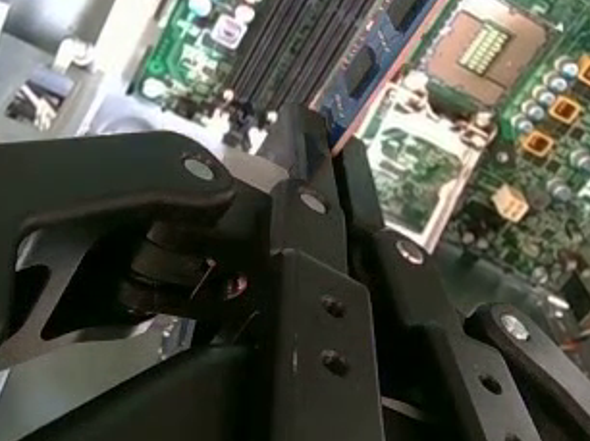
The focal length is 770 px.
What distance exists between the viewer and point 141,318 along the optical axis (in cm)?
11.1

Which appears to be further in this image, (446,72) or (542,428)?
(446,72)

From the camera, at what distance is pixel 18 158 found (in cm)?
9.1

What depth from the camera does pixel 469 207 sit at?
0.35 meters

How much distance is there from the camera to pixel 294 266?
0.10 meters

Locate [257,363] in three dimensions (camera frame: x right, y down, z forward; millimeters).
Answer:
(-4, 16, 85)

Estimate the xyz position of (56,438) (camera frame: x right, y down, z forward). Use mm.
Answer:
(-21, 19, 68)

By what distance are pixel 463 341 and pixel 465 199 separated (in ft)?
0.83

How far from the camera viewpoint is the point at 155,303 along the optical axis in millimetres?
110

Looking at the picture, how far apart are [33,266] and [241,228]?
0.106 feet

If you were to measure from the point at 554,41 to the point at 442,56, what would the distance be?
0.05 m

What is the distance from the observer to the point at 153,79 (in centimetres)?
31.4

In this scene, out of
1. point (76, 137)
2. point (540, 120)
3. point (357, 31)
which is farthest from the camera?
point (540, 120)

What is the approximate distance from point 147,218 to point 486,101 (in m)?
0.24

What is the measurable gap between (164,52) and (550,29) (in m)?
0.16

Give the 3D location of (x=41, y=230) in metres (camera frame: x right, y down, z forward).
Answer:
(-0.028, 0.001, 0.085)

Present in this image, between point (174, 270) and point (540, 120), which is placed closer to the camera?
point (174, 270)

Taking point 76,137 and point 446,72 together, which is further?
point 446,72

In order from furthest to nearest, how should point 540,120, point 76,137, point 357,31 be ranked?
point 540,120
point 357,31
point 76,137

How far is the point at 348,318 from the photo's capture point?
92 mm

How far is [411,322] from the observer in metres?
0.10

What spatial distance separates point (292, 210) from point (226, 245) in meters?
0.01

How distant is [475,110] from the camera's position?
0.33 m
